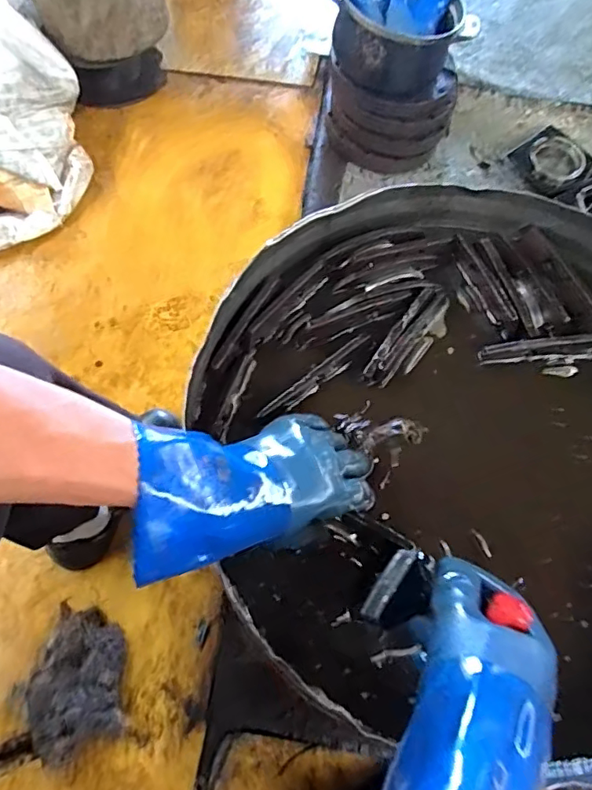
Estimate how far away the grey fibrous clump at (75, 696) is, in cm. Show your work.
Edge pixels: (64, 603), (57, 768)
Physical size ≈ 23.0 cm
Size in the image = sqrt((64 - 57)^2 + (768 - 603)^2) = 165 px
Focal length ≈ 550 px
Depth = focal length * physical size / size in the image = 550 * 23.0 / 165 = 76.7 cm
